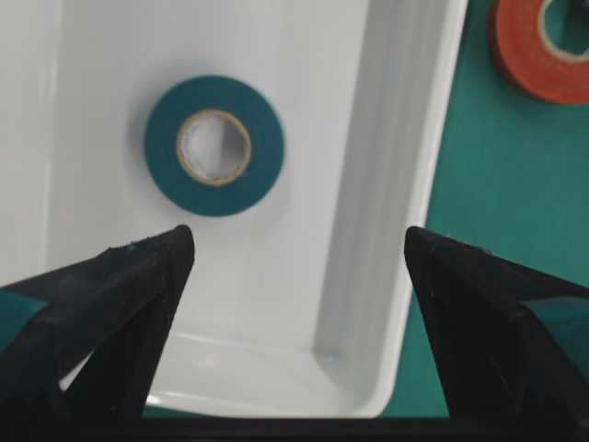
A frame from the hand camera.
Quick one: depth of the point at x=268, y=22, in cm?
~29.4 cm
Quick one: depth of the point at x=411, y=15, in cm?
~28.5 cm
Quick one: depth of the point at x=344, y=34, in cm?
~29.4 cm
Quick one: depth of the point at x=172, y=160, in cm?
~29.4 cm
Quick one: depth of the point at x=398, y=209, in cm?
~28.2 cm
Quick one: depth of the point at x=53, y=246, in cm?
~32.3 cm
